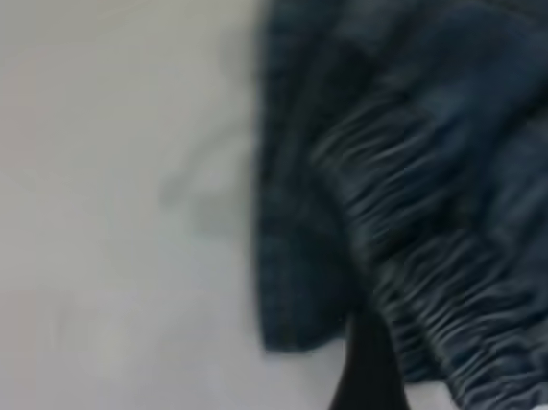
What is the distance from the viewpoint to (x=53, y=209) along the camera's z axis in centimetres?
29.9

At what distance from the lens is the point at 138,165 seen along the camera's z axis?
29.5 cm

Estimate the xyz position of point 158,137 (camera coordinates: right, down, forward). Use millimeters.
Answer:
(-57, -33, 294)

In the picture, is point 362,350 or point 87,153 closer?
point 362,350

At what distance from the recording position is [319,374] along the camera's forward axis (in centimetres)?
29.8

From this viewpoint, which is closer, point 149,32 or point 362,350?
point 362,350

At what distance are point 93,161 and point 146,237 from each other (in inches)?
1.79

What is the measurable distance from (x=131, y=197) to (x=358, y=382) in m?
0.220

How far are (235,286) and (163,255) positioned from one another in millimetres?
40

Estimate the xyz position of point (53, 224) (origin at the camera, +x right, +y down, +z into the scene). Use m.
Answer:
(-0.110, 0.010, 0.299)

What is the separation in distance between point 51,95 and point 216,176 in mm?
90

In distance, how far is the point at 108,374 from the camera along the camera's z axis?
30.4cm

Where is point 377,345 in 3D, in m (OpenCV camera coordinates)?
(0.019, 0.026, 0.109)

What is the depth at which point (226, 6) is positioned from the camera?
0.948 ft

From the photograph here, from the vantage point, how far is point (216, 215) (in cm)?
29.7

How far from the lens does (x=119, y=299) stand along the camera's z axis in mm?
301

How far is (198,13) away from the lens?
0.289 metres

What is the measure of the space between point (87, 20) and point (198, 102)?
0.216ft

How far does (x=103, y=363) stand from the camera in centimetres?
30.3

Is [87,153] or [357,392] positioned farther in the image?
[87,153]

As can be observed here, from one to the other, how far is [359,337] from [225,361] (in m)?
0.201
